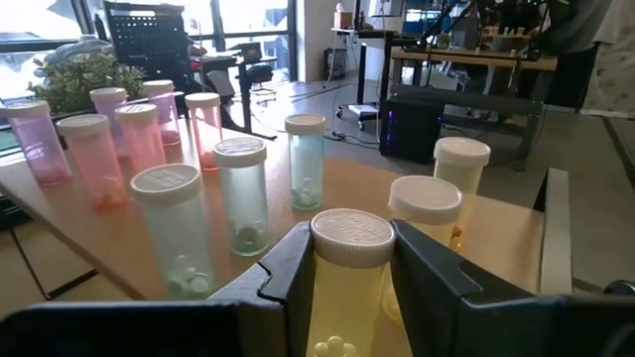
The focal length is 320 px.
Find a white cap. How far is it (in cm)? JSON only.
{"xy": [353, 236], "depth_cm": 9.4}
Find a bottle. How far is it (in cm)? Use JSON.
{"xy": [305, 125], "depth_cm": 19.3}
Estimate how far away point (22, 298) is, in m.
0.337
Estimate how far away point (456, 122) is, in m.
2.893
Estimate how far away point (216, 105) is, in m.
0.259
